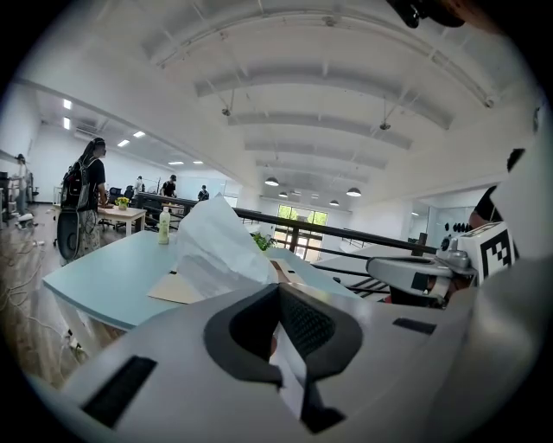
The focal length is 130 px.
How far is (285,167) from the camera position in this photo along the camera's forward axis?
5840mm

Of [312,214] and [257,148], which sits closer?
[257,148]

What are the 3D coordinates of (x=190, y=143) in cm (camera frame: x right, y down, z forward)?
(-210.3, -191.4, 254.0)

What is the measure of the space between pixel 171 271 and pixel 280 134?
190.59 inches

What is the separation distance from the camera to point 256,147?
4857 mm

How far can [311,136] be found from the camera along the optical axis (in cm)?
379.0

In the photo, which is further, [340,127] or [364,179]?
[364,179]

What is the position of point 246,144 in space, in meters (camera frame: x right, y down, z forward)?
(-1.267, -3.225, 4.855)

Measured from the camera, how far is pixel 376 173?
4660 mm

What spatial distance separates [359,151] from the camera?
3832 mm

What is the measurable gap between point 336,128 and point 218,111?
3.307m

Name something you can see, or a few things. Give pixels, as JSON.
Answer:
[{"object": "paper", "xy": [217, 252]}]

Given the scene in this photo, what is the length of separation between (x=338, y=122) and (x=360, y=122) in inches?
23.98

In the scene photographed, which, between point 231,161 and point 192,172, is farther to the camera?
point 192,172

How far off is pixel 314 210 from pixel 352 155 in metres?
3.216

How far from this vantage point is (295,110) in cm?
281.9

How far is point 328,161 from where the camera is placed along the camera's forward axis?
4.808 meters

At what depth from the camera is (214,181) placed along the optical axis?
531.3cm
